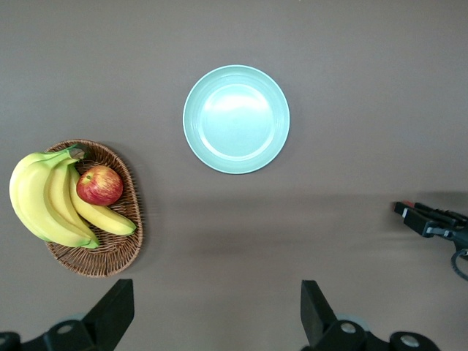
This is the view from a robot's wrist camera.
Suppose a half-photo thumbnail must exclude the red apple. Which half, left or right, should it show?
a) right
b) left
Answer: a
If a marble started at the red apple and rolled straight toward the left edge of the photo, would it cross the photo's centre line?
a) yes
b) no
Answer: b
